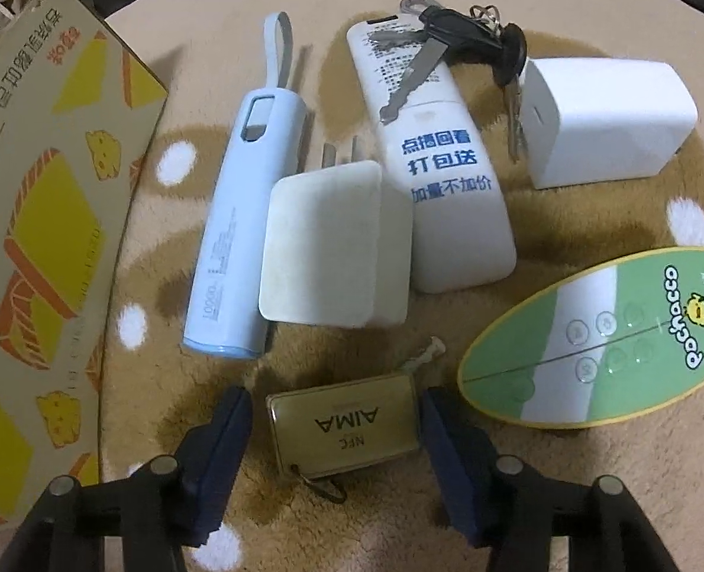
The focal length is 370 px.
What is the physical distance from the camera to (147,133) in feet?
0.56

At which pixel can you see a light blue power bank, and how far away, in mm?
(248, 227), 121 mm

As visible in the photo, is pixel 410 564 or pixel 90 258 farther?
pixel 90 258

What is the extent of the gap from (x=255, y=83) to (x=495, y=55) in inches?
4.76

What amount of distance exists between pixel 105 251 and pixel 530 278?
187mm

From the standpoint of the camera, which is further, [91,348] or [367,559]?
[91,348]

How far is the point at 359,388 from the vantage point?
11.0 cm

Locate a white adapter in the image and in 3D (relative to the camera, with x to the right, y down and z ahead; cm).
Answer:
(602, 121), at (7.7, -5.1, 8.5)

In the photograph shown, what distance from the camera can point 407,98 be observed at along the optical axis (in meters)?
0.13

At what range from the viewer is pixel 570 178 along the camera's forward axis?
0.383ft

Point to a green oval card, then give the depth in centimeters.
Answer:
(615, 339), 9.9 centimeters

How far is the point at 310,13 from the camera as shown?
7.07 inches

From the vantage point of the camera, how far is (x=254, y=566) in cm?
11.1

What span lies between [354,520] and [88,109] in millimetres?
209

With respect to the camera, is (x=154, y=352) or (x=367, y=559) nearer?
(x=367, y=559)

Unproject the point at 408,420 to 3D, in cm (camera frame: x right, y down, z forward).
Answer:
(1.8, 4.2, 11.0)

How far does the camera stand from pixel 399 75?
13.4 centimetres

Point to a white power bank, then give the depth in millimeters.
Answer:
[443, 168], 119 millimeters

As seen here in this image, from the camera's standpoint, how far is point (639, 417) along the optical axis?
0.10m

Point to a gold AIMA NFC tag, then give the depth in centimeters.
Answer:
(346,430), 10.6 centimeters

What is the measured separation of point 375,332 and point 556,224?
79 mm

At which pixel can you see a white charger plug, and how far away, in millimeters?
(330,251), 108 millimeters

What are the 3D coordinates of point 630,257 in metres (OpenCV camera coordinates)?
(0.102, -0.012, 0.105)
